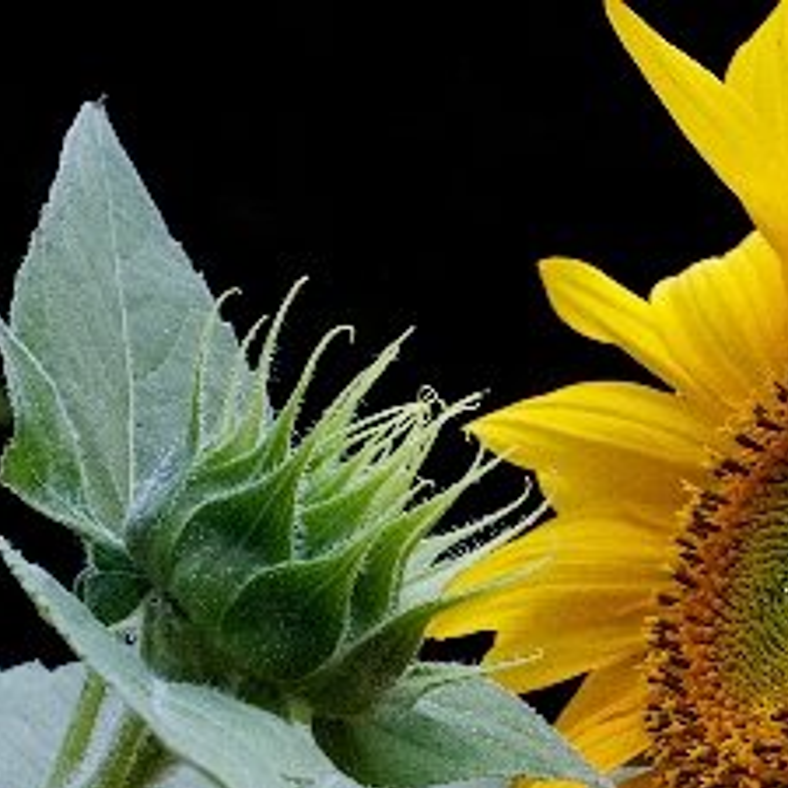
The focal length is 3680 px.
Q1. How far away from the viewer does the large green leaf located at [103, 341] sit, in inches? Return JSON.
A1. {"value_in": 25.4}

